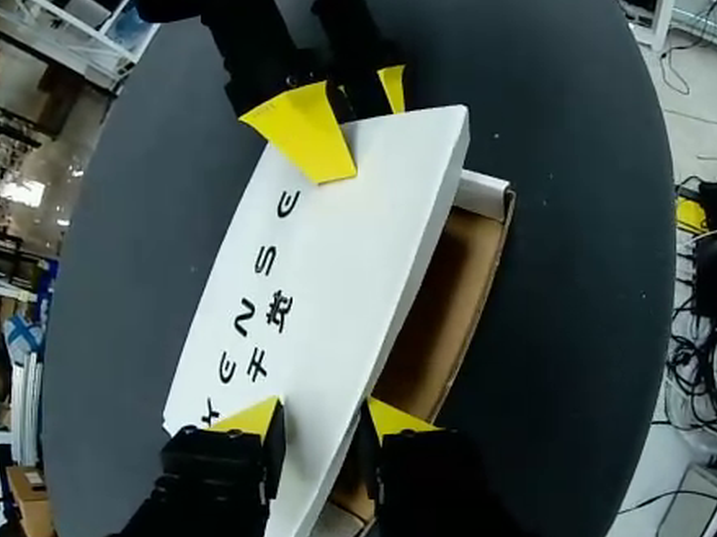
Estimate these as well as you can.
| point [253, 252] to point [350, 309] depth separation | 3.7 centimetres |
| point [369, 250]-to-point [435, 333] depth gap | 3.8 centimetres |
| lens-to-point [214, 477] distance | 6.7 centimetres |
